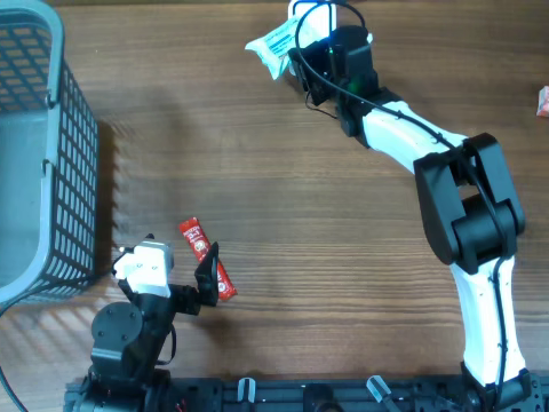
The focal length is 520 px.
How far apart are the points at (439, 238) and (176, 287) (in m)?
0.35
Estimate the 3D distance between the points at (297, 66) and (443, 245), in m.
0.42
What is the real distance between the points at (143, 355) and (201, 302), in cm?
13.6
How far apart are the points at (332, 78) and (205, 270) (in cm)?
36.5
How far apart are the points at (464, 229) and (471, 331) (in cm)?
16.5
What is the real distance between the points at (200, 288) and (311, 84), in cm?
38.7
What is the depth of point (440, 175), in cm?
55.2
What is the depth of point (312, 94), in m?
0.89
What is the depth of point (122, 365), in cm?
57.3
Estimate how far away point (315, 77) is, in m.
0.85
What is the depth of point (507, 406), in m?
0.69
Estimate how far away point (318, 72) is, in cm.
84.4
